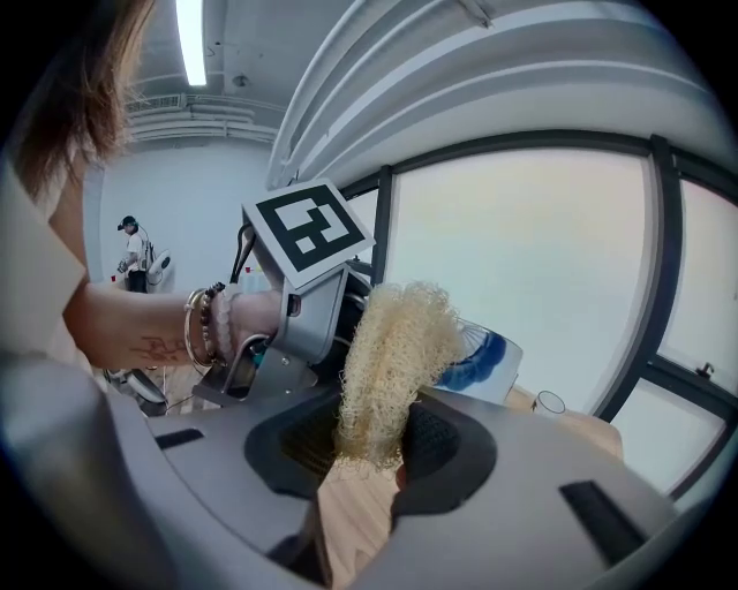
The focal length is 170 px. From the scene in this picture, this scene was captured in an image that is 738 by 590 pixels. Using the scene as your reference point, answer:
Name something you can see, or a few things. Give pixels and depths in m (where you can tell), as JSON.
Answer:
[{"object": "scrubber", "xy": [386, 362], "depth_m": 0.085}, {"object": "cup", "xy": [488, 360]}]

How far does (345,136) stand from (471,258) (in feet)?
4.221

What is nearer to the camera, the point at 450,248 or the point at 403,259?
the point at 450,248

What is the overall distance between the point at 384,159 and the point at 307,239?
1454 millimetres

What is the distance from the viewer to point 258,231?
82mm

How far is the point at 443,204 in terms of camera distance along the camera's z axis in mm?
959

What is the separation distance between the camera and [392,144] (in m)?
0.902

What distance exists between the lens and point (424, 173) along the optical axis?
1028mm

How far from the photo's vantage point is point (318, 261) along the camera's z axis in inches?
3.64

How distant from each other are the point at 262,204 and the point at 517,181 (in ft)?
3.467

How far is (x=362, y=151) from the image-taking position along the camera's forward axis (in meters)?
1.030

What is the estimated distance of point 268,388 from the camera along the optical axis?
0.092m

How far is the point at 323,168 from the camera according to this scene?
5.240 feet

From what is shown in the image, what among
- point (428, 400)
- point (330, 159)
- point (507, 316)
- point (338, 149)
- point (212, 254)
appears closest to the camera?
point (428, 400)

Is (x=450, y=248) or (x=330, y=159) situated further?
(x=330, y=159)

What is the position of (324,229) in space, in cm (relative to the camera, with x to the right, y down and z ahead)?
(-2.8, -4.1, 9.9)

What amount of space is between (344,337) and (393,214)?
1.388 m

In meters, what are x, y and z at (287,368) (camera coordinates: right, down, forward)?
(-0.050, 0.043, 0.095)
